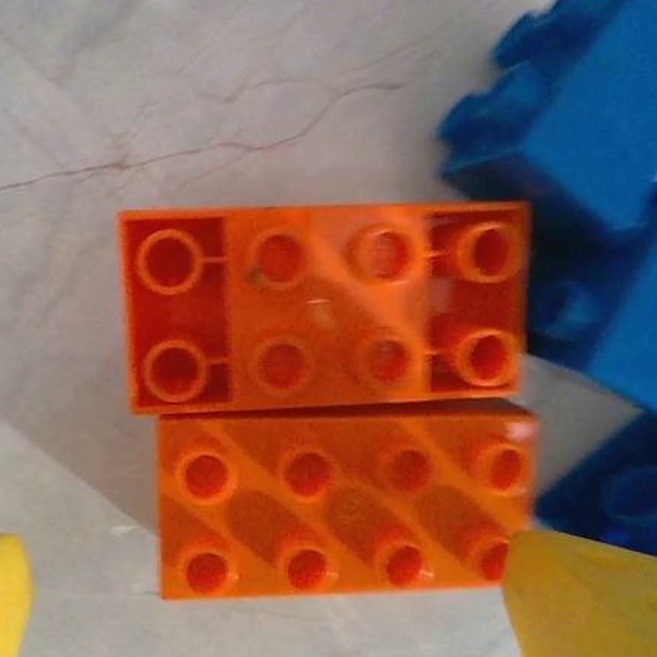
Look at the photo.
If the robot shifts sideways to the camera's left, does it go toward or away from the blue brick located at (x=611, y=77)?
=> away from
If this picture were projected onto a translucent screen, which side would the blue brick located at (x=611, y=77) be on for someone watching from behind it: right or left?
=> left
